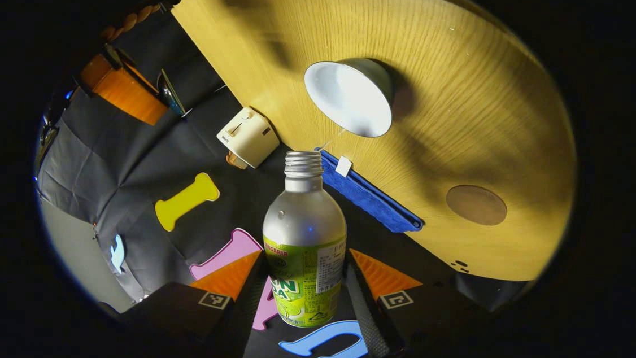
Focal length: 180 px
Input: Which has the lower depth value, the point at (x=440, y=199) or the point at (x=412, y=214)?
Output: the point at (x=440, y=199)
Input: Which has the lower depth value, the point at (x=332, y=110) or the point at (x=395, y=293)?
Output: the point at (x=395, y=293)
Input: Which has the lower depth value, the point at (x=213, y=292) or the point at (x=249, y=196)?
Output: the point at (x=213, y=292)
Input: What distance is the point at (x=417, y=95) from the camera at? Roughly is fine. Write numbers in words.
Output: one hundred thirty-five millimetres
